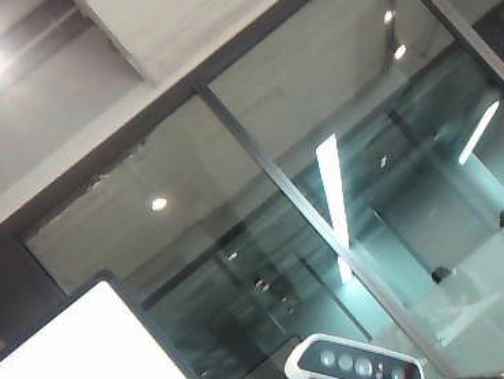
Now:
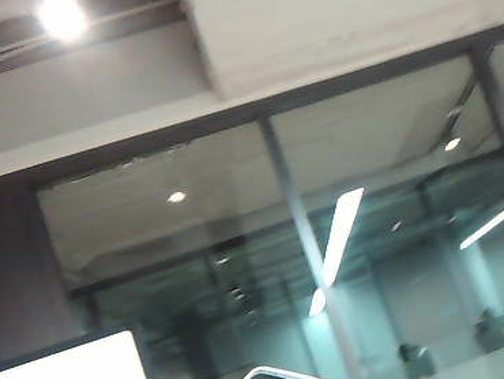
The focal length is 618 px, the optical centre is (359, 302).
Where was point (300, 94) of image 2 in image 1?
[227, 49]
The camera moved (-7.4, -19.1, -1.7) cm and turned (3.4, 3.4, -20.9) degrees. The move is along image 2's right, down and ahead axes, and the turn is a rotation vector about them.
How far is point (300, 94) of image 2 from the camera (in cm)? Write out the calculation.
Same point in image 1: (227, 49)
Lens distortion: small
Corrected for the turn = (227, 49) rotated by (-3.4, -3.4, 20.9) degrees = (284, 52)
Shift in y = 52 - 94 = -42 px
Pixels from centre = 52 - 302 = -250 px
Depth = (focal length × move down - pixels from centre × move ahead) / shift = (618 × (-19.1) - (-250) × (-1.7)) / (-42) = (-11803.8 - 425) / (-42) = -12228.8 / (-42) = 291.2 cm
